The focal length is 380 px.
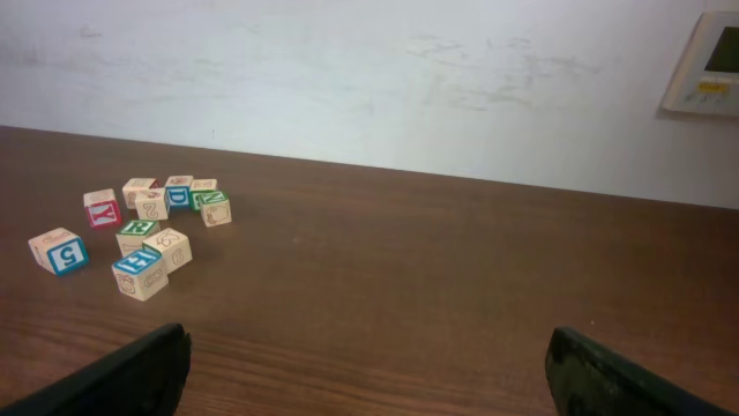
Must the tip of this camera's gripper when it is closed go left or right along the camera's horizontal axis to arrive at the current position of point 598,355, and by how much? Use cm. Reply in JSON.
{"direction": "right", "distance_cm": 4.8}

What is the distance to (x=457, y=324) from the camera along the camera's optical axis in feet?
1.11

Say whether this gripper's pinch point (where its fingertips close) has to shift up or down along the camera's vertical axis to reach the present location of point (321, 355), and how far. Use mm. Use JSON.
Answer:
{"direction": "down", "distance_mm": 84}

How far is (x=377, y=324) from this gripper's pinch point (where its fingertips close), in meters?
0.25

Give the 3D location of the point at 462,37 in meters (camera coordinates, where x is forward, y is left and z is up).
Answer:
(0.518, -0.134, 0.235)

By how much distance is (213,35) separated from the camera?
569 millimetres

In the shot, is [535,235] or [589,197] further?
[589,197]

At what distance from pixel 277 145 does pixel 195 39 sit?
7.89 inches

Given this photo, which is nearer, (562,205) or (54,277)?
(54,277)

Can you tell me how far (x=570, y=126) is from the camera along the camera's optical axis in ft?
1.82

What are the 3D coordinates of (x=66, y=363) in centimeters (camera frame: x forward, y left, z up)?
(27.7, 22.4, -11.7)

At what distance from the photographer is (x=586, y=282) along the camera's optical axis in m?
0.40

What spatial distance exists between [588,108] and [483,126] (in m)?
0.15

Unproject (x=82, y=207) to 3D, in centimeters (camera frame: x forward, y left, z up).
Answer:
(46.9, 35.9, -0.1)

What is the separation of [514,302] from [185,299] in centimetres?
31.3

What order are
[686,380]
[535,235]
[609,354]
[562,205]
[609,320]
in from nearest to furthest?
[609,354] < [686,380] < [609,320] < [535,235] < [562,205]

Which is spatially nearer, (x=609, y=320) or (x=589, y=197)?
(x=609, y=320)

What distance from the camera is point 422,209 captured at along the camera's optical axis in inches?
20.47

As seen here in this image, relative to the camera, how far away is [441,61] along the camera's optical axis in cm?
53.8

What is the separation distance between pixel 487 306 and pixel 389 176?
0.30 m

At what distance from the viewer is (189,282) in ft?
1.19

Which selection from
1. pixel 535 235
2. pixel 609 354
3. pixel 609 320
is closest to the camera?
pixel 609 354

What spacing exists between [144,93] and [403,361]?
608mm

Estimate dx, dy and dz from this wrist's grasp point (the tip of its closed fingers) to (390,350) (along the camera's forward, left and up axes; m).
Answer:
(0.213, -0.020, -0.084)

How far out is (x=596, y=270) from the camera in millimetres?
422

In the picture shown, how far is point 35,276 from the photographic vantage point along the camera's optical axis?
0.35 metres

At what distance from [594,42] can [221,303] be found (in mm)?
556
